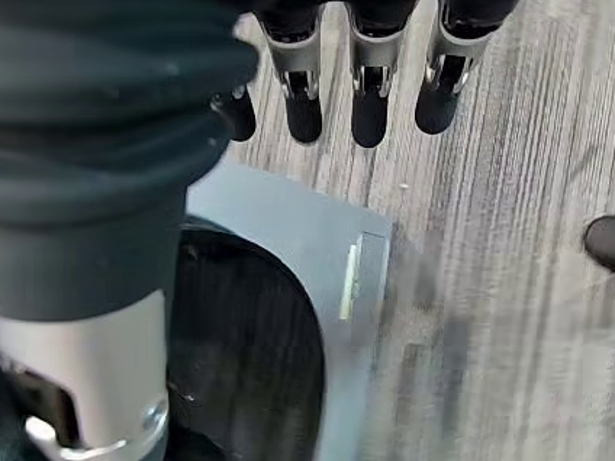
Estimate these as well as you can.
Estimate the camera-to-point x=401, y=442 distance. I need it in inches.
Close to 25.7 in.
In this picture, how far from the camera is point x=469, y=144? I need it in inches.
It's about 25.6 in away.
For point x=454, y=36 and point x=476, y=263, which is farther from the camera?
I'd go with point x=476, y=263.
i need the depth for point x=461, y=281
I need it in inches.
I'd estimate 25.0 in.
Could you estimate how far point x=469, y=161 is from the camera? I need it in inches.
It's roughly 25.5 in from the lens.
